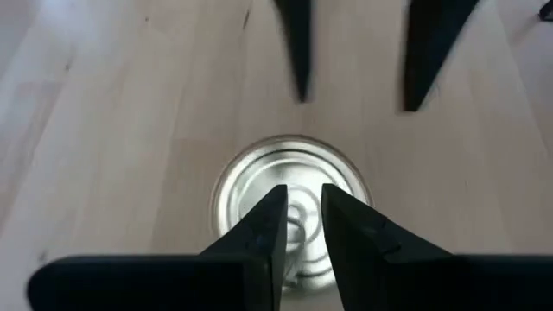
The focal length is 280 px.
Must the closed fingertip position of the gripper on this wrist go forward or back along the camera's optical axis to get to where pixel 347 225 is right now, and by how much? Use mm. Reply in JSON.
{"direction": "back", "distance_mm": 31}

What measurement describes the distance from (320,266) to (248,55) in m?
0.176

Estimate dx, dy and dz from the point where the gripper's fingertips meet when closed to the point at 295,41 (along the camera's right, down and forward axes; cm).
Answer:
(-0.3, -6.4, 0.1)

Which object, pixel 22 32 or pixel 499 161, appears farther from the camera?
pixel 22 32

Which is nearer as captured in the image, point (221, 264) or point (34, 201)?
point (221, 264)

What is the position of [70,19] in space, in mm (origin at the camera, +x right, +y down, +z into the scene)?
(-186, -124, 253)

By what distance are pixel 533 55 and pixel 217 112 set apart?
0.284 meters

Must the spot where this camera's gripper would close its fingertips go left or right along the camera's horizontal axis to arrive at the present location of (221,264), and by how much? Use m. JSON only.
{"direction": "left", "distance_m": 0.017}

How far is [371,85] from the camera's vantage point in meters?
0.233

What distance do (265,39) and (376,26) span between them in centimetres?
10.4

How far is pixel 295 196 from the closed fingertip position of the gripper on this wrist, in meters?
0.081

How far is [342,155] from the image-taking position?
207 mm

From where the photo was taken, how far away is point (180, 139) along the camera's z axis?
8.24 inches

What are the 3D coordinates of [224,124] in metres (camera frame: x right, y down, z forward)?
(-0.039, -0.024, 0.215)

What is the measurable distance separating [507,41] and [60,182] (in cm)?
38.9

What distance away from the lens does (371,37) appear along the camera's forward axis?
253 mm

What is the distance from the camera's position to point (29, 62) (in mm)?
234

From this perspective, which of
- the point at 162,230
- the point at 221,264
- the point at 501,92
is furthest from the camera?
the point at 501,92

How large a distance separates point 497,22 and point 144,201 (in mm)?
347

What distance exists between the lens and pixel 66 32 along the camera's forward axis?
0.810 ft

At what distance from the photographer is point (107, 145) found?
0.206 metres

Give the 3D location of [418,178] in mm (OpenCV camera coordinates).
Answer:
(104, 16, 203)

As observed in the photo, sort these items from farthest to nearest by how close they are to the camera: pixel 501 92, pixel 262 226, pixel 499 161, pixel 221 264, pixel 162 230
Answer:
pixel 501 92 > pixel 499 161 > pixel 162 230 > pixel 262 226 > pixel 221 264

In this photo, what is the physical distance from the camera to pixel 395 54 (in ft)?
0.807

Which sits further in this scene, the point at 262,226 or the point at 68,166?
the point at 68,166

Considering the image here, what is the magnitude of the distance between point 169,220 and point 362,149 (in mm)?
146

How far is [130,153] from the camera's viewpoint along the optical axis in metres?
0.204
